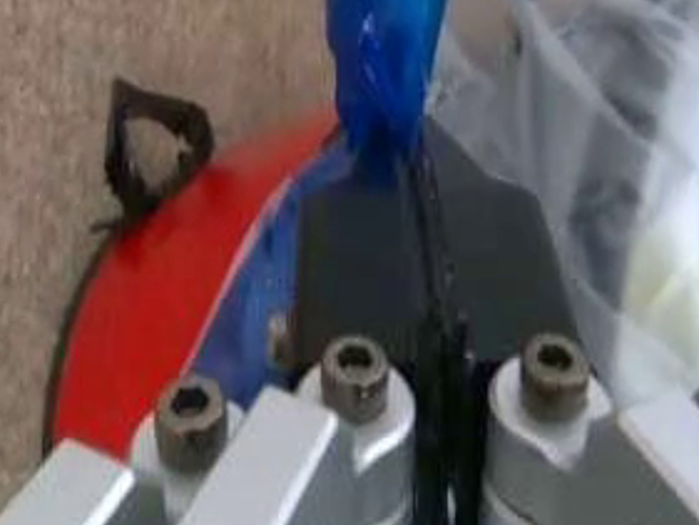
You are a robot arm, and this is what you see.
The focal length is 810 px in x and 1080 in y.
Guess how far the surface at 230,498 is from the lens. (Unit: centimetres)
7.5 centimeters
Is the surface at 282,436 less than 10 centimeters away from where the picture was taken?
yes
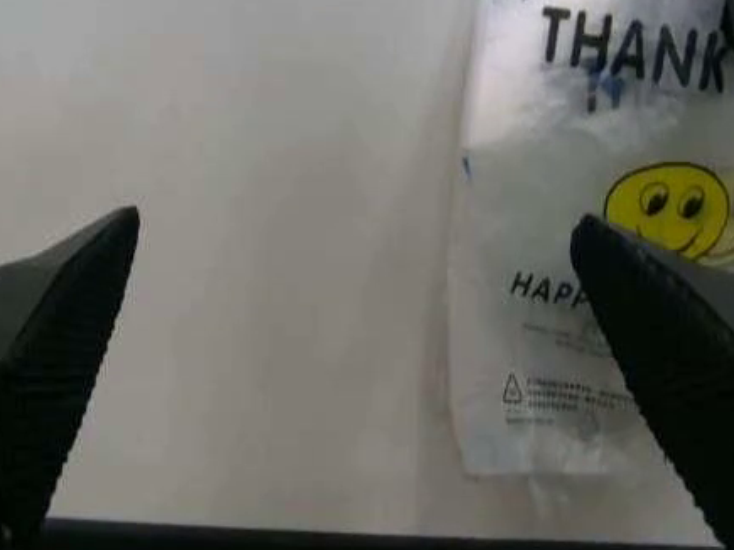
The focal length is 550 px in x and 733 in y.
Guess how far the surface at 314,375 is from the lens. (Unit: centimetres)
53.1 centimeters
Is the surface at 547,154 less than 20 centimeters away from where the picture was taken?
no
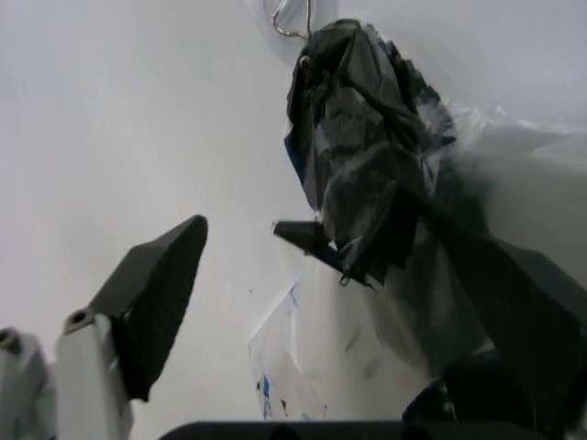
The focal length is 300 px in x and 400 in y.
Guess how far the surface at 432,279 is from the lens. (Unit: centimetres)
12.4 centimeters
Is the surface at 507,124 less than 5 centimeters away from where the picture was taken?
no
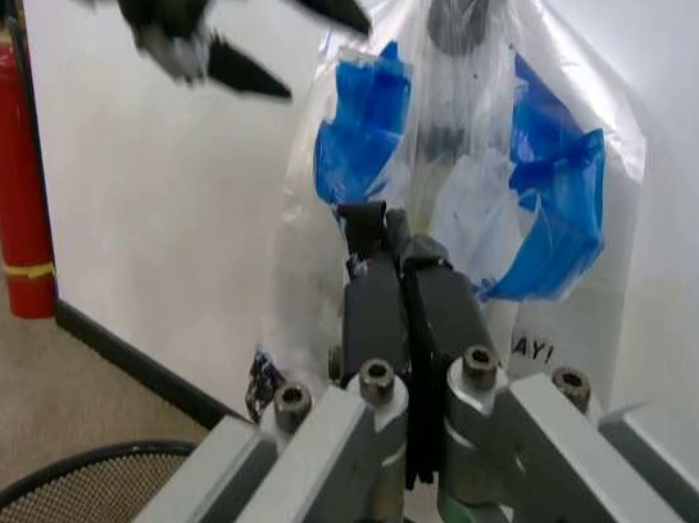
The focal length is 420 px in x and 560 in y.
Guess how far the surface at 39,124 is from the lens. (Unit: centimetres)
80.6 centimeters
Is the surface at 658,128 less than 86 centimeters away from where the picture was taken?
yes
